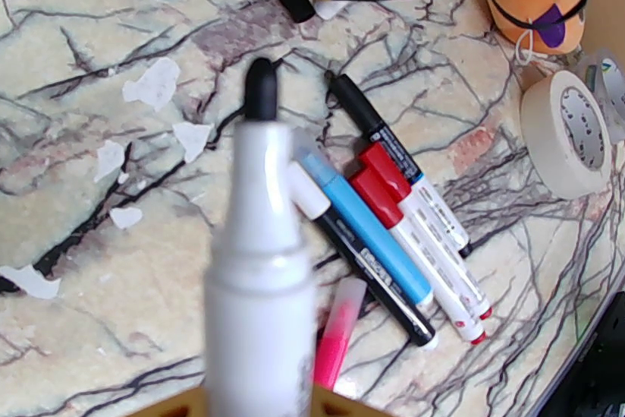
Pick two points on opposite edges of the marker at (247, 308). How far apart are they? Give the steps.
Actual size ~ 1.4 cm
Endpoints: (204, 308), (315, 308)
Apparent size = 315 - 204 = 111 px
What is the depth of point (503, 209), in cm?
35.3
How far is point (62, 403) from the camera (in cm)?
20.1
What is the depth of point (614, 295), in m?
0.400
